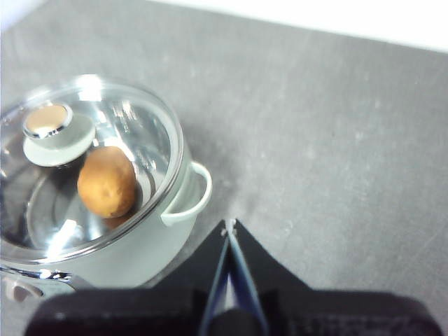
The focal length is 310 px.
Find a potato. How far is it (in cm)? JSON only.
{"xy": [106, 180], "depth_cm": 36.5}
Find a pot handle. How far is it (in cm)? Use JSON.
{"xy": [169, 218], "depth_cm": 31.4}
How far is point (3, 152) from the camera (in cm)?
37.6
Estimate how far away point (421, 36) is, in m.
0.63
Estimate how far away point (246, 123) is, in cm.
54.4
